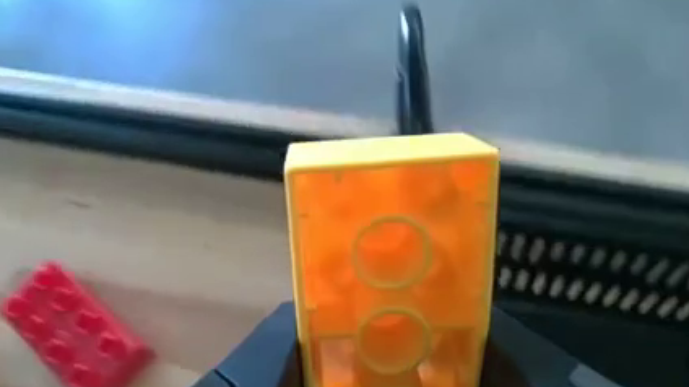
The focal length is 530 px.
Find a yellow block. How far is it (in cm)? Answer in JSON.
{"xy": [392, 197], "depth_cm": 7.8}
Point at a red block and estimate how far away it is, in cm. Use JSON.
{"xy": [93, 352], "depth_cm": 22.2}
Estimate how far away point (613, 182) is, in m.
0.221
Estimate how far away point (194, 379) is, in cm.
23.5
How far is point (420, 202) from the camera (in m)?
0.078
